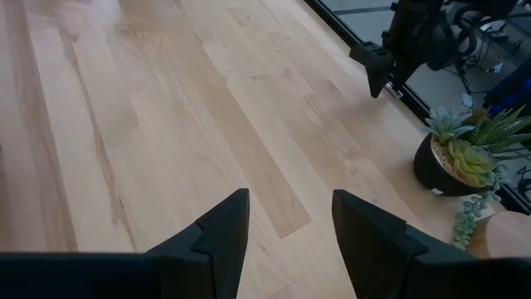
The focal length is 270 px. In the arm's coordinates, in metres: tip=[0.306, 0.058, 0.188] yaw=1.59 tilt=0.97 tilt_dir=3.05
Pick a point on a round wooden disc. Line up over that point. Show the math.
Round wooden disc: pixel (500, 240)
Going straight down, the gripper lands at: (247, 278)
Error right in the picture: about 0.315 m
Error up in the picture: about 0.050 m
Picture right, in the arm's axes = (cos(yaw), sin(yaw)) = (cos(1.59), sin(1.59)) = (-0.019, 1.000)
Picture up, in the arm's axes = (-sin(yaw), cos(yaw)) = (-1.000, -0.019)
Move = error right * picture right + error up * picture up = 0.315 * (-0.019, 1.000) + 0.050 * (-1.000, -0.019) = (-0.056, 0.314) m
New position = tip + move = (0.306, 0.058) + (-0.056, 0.314) = (0.250, 0.372) m
Distance to move = sqrt((-0.056)^2 + 0.314^2) = 0.319 m
Already lined up (within 0.02 m)? 0.319 >= 0.02, so no
